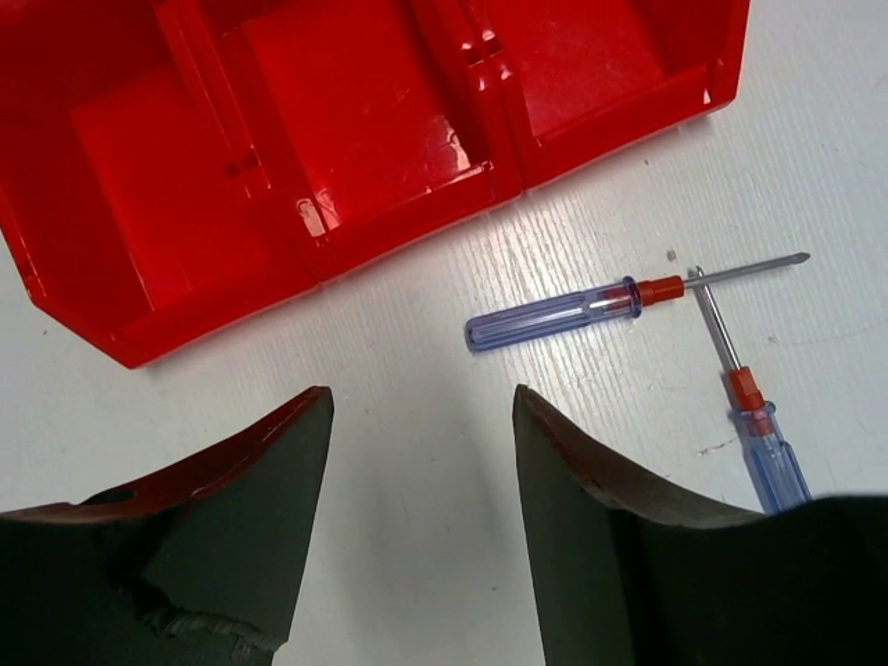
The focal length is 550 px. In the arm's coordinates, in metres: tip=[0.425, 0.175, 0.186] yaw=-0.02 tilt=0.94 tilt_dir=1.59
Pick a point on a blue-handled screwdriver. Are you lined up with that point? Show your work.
Blue-handled screwdriver: pixel (772, 464)
Going straight down, the gripper lands at: (450, 384)
Offset right in the picture ≈ 0.177 m
Offset up in the picture ≈ -0.041 m
Picture right, in the arm's axes = (cos(yaw), sin(yaw)) = (cos(-0.02), sin(-0.02)) = (1.000, -0.020)
Picture up, in the arm's axes = (-sin(yaw), cos(yaw)) = (0.020, 1.000)
Move = offset right * picture right + offset up * picture up = 0.177 * (1.000, -0.020) + (-0.041) * (0.020, 1.000) = (0.176, -0.045) m
New position = tip + move = (0.425, 0.175) + (0.176, -0.045) = (0.601, 0.130) m
Distance to move = sqrt(0.176^2 + (-0.045)^2) = 0.182 m
Lined up (within 0.02 m)? 0.182 >= 0.02, so no
